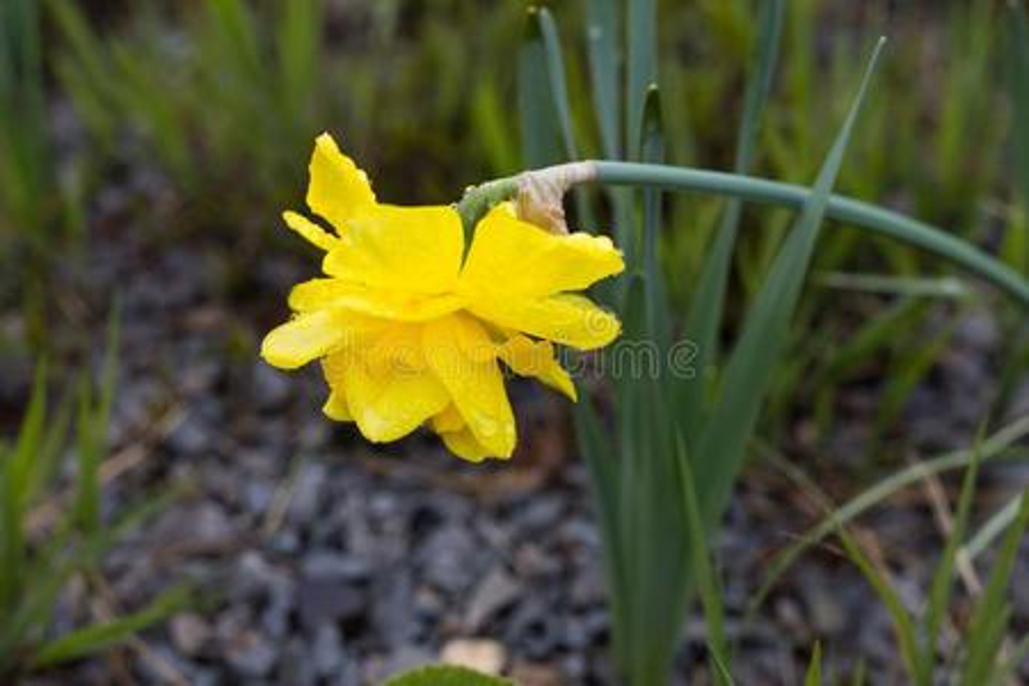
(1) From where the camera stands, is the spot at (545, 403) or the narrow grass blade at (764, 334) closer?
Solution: the narrow grass blade at (764, 334)
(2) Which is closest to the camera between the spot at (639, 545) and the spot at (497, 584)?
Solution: The closer one is the spot at (639, 545).
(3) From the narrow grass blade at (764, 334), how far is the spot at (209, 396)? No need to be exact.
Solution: Around 24cm, point to point.
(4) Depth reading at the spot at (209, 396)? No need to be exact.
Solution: Roughly 58cm from the viewpoint.
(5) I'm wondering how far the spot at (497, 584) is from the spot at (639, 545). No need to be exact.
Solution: Best guess: 10cm.
